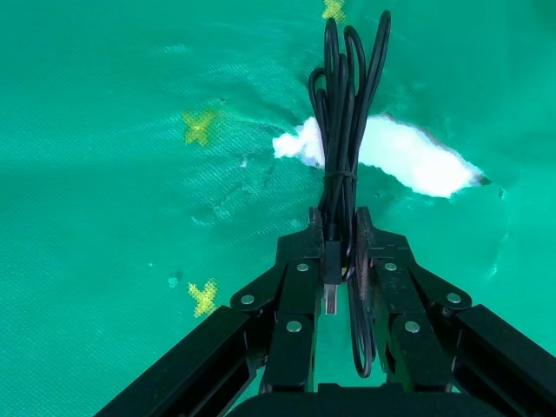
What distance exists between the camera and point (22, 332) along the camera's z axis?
163 mm

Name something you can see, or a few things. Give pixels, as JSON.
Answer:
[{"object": "USB plug", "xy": [330, 286]}]

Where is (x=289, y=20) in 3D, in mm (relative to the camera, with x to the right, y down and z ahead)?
(6, -87, 176)

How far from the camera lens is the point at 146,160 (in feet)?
0.552

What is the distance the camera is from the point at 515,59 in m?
0.187

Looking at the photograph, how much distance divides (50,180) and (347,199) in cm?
12.2

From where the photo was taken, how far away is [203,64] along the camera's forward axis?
17.1cm

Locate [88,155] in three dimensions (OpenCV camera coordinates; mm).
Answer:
(-79, -22, 166)

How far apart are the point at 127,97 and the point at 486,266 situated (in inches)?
7.40

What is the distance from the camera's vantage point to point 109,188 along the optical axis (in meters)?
0.167

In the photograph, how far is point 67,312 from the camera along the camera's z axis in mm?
165

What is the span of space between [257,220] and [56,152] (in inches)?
3.42

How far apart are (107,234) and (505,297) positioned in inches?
7.63

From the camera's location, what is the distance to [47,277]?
6.46 inches

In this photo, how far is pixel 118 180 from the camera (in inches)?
6.58
